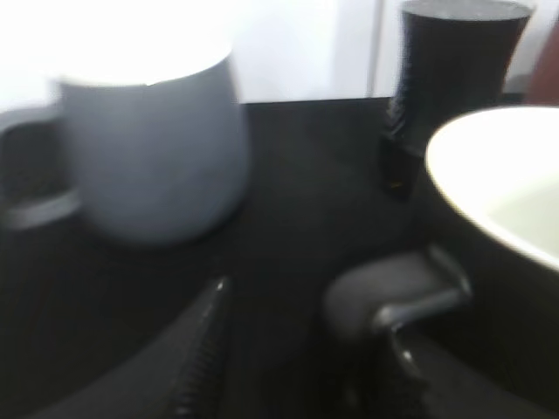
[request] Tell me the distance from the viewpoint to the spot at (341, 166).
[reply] Around 0.253 meters
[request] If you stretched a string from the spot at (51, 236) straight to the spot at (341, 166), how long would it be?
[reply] Around 0.156 meters
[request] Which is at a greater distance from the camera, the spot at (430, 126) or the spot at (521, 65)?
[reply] The spot at (521, 65)
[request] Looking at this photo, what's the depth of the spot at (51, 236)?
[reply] Around 0.200 meters
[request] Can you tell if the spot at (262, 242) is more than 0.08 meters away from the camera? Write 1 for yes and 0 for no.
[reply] 1
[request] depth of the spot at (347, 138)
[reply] Around 0.285 meters
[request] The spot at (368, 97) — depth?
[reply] Around 0.348 meters
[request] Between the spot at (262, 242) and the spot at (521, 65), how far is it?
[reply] Around 0.289 meters
